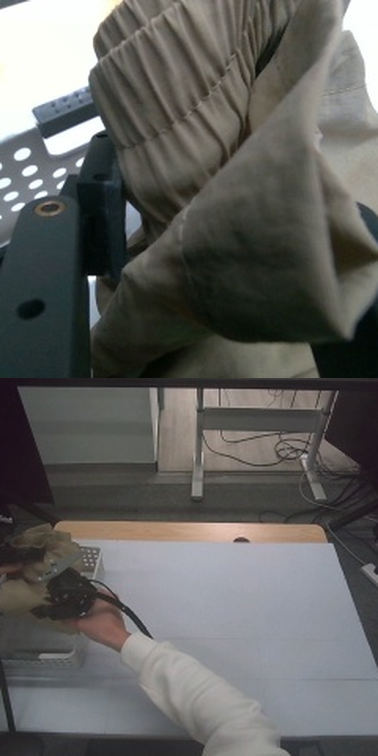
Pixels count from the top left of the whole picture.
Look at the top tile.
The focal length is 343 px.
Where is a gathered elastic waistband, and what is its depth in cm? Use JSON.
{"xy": [192, 101], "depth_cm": 8.4}
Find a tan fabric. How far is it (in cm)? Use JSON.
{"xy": [248, 260], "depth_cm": 6.0}
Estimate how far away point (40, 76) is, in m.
0.27
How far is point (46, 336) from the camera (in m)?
0.05
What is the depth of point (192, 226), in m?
0.07
